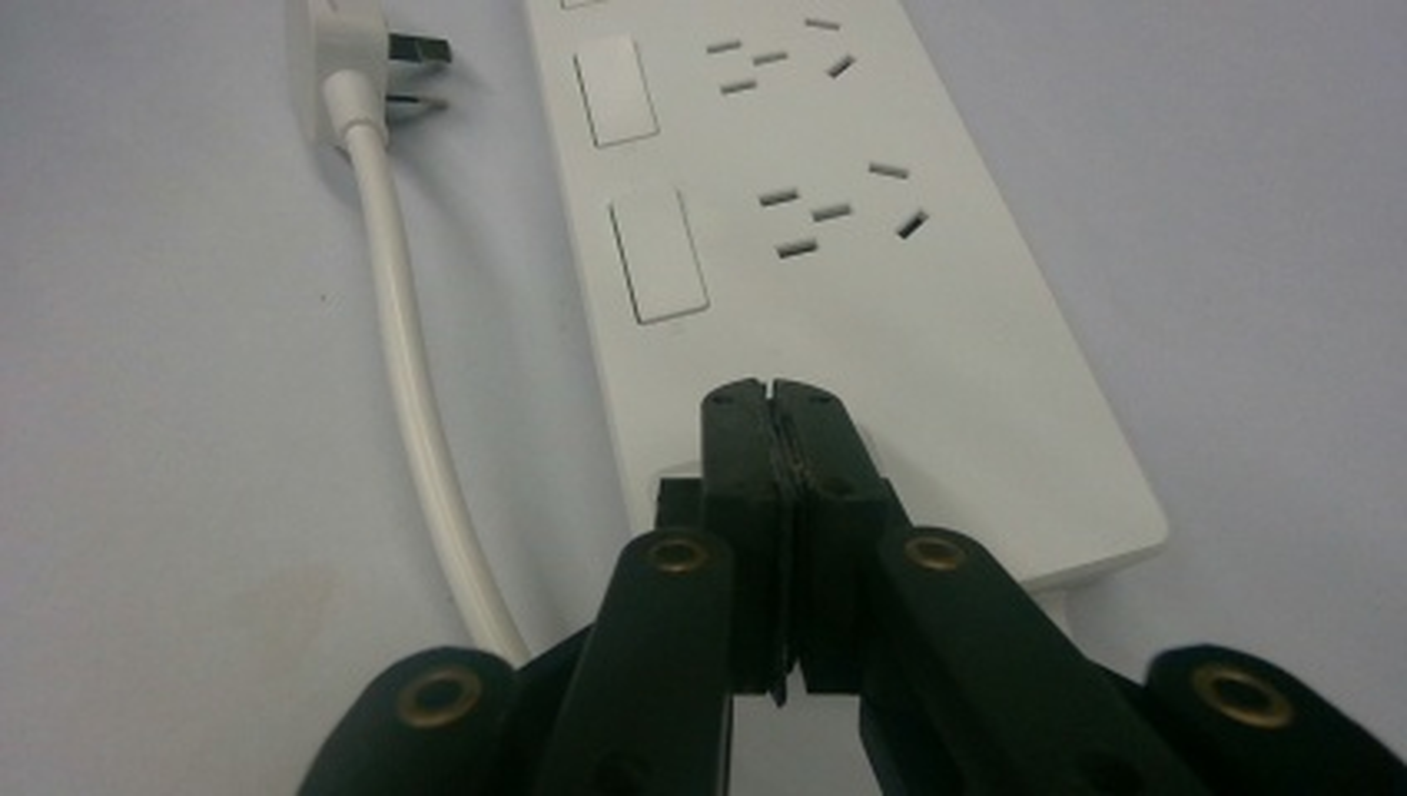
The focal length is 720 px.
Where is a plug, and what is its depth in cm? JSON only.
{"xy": [343, 44], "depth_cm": 15.9}
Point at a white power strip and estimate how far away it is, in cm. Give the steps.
Location: (804, 253)
Endpoints: (595, 334), (1023, 244)
Size in the image = sqrt((1023 - 595)**2 + (334 - 244)**2) = 437 px
True size ~ 8.3 cm
Distance = focal length * true size / size in the image = 720 * 8.3 / 437 = 13.7 cm
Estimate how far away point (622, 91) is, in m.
0.158
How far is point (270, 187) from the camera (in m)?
0.184
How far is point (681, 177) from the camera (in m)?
0.148
